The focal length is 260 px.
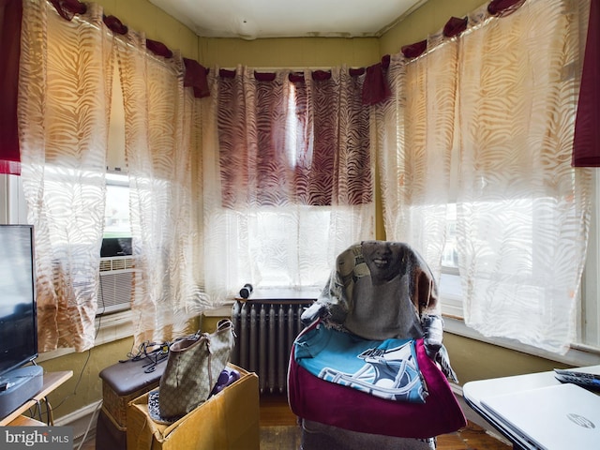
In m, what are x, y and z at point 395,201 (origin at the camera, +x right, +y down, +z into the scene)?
(0.68, -0.17, 1.88)

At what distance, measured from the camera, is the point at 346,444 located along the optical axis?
112 centimetres

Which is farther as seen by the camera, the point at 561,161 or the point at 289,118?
the point at 289,118

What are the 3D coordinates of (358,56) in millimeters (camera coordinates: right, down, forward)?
(472, -1355, 2105)

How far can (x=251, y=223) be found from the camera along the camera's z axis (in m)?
2.04

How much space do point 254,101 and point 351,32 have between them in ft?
3.11

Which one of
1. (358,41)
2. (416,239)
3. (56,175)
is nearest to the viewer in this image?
(56,175)

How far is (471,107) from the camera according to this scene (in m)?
1.49

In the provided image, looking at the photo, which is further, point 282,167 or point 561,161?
point 282,167

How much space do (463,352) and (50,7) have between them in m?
2.96

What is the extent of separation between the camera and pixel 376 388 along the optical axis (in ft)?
3.40

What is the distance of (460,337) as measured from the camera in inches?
65.1

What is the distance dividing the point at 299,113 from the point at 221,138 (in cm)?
64

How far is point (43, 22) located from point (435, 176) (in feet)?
7.32

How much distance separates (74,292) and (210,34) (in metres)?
2.07

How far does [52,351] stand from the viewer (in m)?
1.34

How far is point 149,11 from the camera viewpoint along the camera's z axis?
1.78 meters

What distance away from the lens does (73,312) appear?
1.33 meters

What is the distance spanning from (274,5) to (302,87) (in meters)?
0.54

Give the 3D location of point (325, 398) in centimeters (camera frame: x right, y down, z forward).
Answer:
(10, 71, 106)

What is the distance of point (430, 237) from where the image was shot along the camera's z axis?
1.68m

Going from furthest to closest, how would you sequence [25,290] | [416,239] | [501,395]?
[416,239]
[25,290]
[501,395]

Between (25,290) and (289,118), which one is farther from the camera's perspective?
(289,118)
